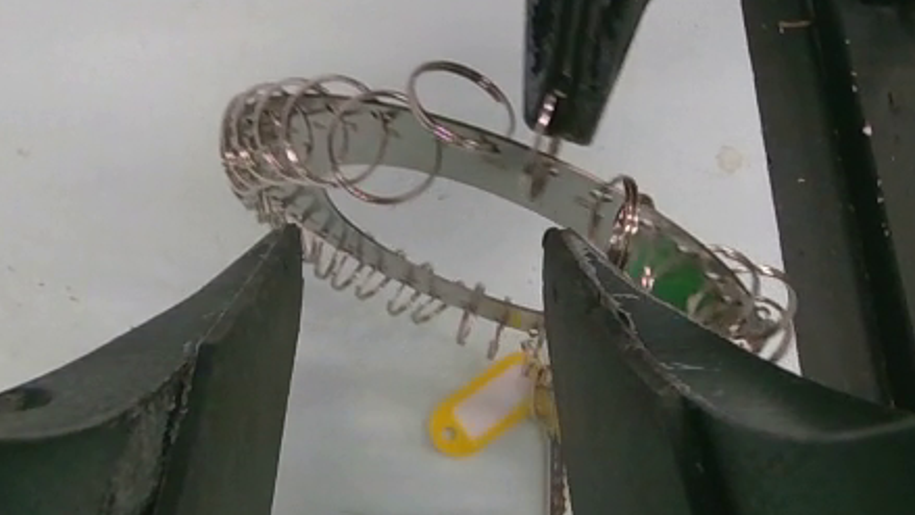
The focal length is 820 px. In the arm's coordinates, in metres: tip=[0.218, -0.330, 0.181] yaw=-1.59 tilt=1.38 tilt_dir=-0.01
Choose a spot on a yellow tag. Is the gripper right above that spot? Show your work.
Yellow tag: at (478, 409)
Spot straight below the gripper: (456, 418)
Error right in the picture ≈ 0.009 m
Error up in the picture ≈ 0.003 m
Picture right, in the arm's axes = (cos(yaw), sin(yaw)) = (cos(-1.59), sin(-1.59)) = (-0.019, -1.000)
Picture up, in the arm's axes = (-sin(yaw), cos(yaw)) = (1.000, -0.019)
Move = error right · picture right + error up · picture up = 0.009 · (-0.019, -1.000) + 0.003 · (1.000, -0.019) = (0.003, -0.009) m
Goal = tip + move = (0.218, -0.330) + (0.003, -0.009) = (0.221, -0.339) m
Length of the move = √(0.003² + (-0.009)²) = 0.009 m
Lined up (within 0.02 m)? 0.009 < 0.02, so yes
